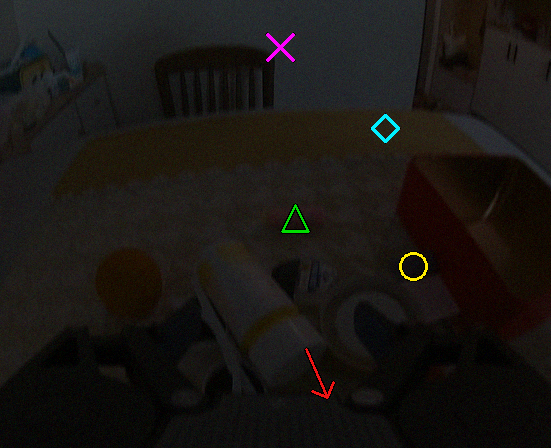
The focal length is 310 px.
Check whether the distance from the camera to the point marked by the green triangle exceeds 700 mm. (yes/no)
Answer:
No
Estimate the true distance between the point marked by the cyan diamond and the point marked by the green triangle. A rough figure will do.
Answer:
282 mm
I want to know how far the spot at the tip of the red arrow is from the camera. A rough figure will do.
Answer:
59 mm
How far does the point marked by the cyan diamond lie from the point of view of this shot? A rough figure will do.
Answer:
467 mm
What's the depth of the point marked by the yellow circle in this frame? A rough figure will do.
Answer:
244 mm
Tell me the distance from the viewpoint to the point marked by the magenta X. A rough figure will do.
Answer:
1030 mm
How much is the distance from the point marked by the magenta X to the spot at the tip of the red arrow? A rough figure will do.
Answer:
1201 mm
